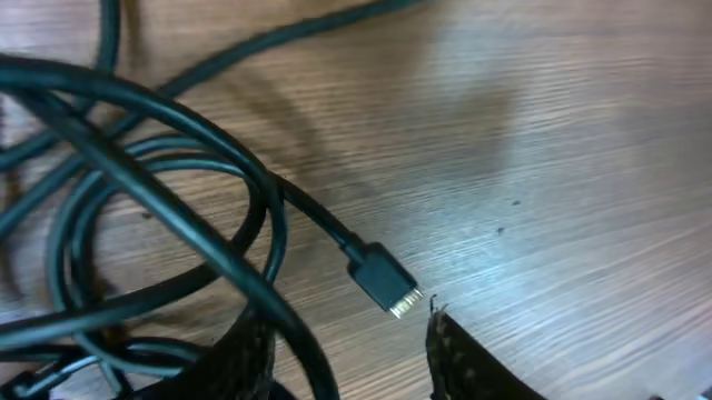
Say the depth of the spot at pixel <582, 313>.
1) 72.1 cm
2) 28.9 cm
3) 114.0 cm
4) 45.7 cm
2) 28.9 cm
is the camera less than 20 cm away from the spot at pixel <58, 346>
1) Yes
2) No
1) Yes
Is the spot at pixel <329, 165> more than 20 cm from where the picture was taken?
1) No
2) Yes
1) No
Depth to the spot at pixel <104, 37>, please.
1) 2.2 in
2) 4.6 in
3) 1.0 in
2) 4.6 in
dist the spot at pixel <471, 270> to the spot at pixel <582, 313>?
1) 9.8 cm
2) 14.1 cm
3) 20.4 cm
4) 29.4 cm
2) 14.1 cm
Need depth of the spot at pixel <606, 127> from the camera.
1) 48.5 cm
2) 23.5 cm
2) 23.5 cm
